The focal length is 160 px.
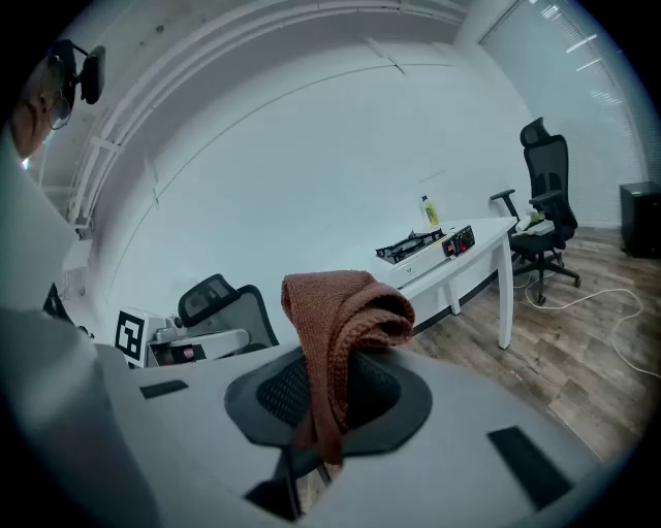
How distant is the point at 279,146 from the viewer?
0.891 m

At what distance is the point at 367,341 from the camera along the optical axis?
79 mm

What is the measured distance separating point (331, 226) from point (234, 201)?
2.318ft

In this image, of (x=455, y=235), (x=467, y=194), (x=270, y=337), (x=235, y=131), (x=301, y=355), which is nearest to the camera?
(x=301, y=355)

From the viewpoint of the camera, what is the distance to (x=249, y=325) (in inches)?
27.86

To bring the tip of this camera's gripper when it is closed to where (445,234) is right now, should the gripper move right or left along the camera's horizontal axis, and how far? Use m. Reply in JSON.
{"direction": "right", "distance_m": 0.381}

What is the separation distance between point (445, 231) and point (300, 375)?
0.598m

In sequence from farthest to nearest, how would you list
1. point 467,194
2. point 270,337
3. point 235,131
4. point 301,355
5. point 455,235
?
point 467,194
point 235,131
point 270,337
point 455,235
point 301,355

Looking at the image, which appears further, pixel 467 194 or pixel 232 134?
pixel 467 194

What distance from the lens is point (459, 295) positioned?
41.78 inches

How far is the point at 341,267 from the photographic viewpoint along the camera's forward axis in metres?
1.040

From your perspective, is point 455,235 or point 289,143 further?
point 289,143

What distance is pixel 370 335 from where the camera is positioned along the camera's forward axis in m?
0.079

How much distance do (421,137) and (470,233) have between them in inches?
38.58

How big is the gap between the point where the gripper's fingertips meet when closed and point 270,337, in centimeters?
76.4

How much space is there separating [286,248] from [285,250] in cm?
1.6

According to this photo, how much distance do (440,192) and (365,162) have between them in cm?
59.4

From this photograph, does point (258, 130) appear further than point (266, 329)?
Yes

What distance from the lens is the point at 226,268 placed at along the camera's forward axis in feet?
3.388

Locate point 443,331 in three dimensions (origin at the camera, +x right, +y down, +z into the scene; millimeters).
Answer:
(850, 523, 994)

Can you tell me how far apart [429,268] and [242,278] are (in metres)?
1.145

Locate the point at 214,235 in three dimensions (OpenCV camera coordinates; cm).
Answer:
(-88.2, -20.9, 98.9)

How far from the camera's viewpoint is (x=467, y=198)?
0.952 metres

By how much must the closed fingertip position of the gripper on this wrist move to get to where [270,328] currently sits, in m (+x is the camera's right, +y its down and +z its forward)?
(-0.317, 0.283, 0.632)

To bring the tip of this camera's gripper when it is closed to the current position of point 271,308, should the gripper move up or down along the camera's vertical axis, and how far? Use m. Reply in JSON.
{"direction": "down", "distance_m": 0.284}

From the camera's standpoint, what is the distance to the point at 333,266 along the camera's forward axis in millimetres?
1038

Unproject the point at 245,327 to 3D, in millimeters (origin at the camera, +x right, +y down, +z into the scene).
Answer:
(-444, 325, 698)
